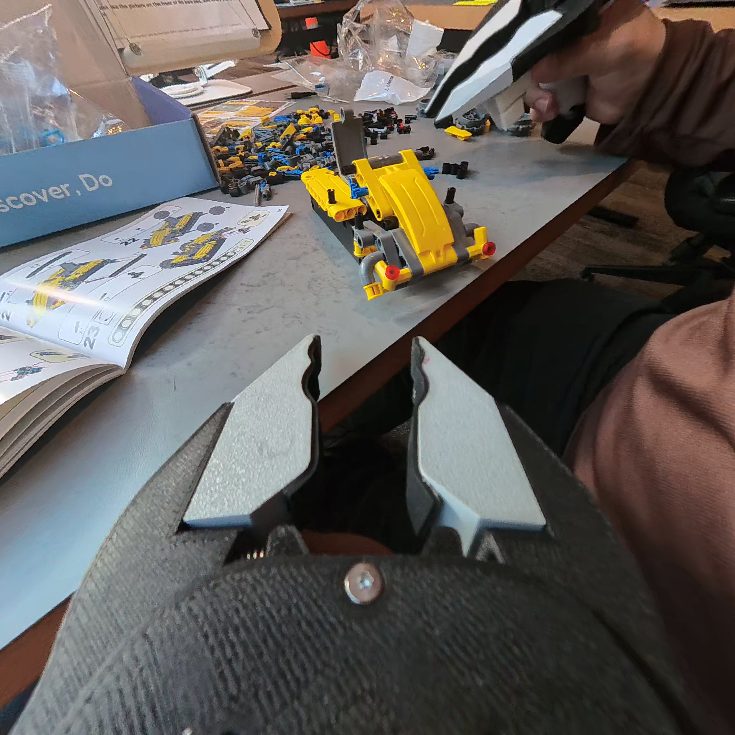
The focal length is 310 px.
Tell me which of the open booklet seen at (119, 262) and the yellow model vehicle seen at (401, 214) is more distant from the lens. open booklet
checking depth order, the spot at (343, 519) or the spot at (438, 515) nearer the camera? spot at (438, 515)
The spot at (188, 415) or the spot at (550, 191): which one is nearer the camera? spot at (188, 415)
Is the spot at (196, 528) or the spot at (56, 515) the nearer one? spot at (196, 528)
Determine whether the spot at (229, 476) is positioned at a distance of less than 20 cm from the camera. yes
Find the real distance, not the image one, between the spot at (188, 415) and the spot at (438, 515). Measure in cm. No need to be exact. 13
